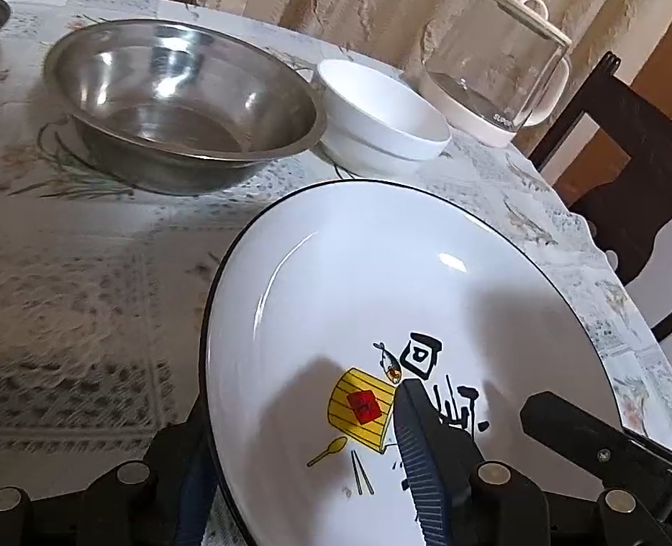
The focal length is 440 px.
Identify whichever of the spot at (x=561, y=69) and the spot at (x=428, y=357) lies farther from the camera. The spot at (x=561, y=69).
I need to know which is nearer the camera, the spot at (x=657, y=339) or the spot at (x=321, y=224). The spot at (x=321, y=224).
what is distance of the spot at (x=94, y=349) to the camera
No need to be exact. Approx. 0.15m.
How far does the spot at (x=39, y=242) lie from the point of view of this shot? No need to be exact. Approx. 0.16m.
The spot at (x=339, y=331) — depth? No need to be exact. Approx. 0.15m.
